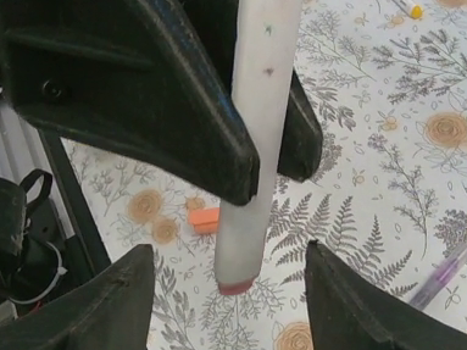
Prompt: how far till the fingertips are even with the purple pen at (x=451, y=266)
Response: roughly 115 millimeters

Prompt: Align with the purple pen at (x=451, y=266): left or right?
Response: right

